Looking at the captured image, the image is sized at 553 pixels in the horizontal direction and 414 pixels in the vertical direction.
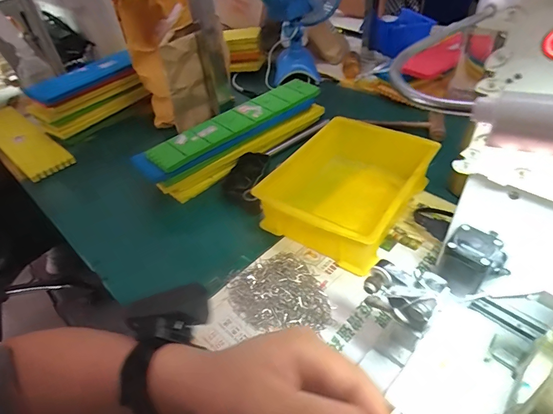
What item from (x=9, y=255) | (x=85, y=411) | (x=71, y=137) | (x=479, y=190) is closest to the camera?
(x=85, y=411)

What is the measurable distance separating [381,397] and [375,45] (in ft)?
3.078

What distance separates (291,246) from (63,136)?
0.533m

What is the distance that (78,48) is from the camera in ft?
3.043

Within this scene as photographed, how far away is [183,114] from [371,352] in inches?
20.04

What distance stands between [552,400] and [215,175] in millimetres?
509

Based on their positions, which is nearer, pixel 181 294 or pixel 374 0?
pixel 181 294

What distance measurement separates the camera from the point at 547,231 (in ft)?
1.021

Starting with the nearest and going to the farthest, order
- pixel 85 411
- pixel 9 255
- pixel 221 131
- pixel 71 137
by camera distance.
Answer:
pixel 85 411
pixel 221 131
pixel 71 137
pixel 9 255

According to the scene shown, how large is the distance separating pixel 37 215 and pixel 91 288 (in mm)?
426

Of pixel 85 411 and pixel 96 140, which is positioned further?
pixel 96 140

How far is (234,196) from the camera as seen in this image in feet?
1.801

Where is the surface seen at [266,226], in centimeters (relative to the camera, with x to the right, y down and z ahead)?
(-1.5, 2.8, 50.8)

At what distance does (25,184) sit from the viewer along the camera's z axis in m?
0.634

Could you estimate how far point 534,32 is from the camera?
21.6cm

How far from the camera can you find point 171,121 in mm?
739

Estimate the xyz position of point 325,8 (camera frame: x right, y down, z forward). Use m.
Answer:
(0.108, -0.433, 0.770)

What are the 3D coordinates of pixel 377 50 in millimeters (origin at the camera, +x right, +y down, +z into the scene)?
(270, -418, 943)

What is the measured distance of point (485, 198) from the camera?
33.7 cm

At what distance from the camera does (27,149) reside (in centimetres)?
74.7

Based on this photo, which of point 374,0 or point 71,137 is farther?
point 374,0

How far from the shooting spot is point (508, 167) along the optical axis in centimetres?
26.8

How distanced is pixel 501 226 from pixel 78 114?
0.745 m
